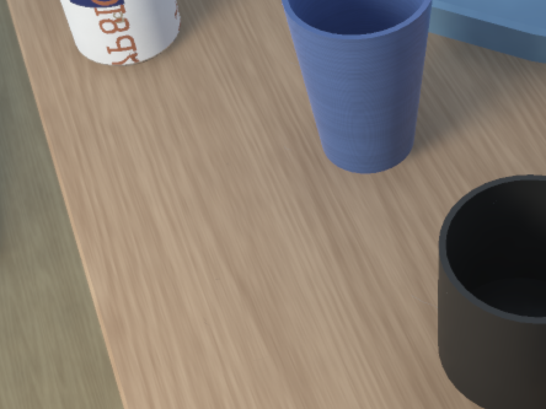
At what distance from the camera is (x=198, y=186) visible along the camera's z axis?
575 millimetres

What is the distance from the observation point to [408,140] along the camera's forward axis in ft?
1.840

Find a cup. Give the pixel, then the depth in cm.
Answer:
(362, 69), 49.8 cm

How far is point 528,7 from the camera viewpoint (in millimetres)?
634

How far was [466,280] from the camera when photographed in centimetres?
49.3

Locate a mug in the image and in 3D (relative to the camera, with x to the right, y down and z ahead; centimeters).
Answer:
(526, 274), at (12.3, 3.4, 50.2)

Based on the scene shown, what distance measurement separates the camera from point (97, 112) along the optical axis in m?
0.623

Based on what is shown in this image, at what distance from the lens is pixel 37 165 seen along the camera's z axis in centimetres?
175.3

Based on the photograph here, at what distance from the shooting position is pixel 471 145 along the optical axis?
57.1 centimetres

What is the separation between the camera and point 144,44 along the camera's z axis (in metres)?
0.633
